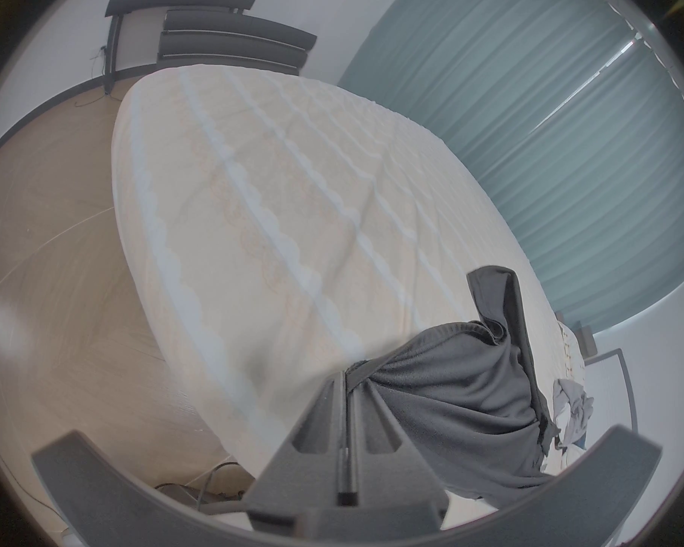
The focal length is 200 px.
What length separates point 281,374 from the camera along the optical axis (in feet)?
0.339

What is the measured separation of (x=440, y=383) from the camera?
0.146 m

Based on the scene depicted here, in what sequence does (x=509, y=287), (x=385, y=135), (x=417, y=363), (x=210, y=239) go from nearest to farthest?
(x=210, y=239) → (x=417, y=363) → (x=509, y=287) → (x=385, y=135)

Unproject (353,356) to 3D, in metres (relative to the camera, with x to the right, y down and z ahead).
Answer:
(0.008, 0.058, 0.131)

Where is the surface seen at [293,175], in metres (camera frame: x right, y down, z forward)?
(-0.047, -0.094, 0.175)

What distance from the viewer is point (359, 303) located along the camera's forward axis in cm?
15.2

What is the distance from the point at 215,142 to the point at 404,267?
0.746 ft

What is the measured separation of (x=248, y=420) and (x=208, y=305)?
0.069 metres

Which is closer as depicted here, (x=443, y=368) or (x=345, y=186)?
(x=443, y=368)

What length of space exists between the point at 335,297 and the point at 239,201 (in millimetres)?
105

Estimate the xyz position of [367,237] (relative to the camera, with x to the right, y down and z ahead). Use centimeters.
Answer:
(2.5, -3.6, 18.9)

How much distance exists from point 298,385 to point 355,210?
6.43 inches

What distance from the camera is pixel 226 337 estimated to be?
0.323ft

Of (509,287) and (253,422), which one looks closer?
(253,422)

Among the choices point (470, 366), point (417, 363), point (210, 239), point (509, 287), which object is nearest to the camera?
point (210, 239)

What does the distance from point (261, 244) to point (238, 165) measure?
0.085m

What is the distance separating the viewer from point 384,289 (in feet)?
0.566

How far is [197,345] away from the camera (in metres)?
0.091

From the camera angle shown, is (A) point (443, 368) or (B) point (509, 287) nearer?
(A) point (443, 368)

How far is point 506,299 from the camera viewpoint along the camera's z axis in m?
0.249

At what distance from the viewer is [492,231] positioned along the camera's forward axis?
0.534 meters

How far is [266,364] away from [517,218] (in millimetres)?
1721

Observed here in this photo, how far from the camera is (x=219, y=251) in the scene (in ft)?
0.377
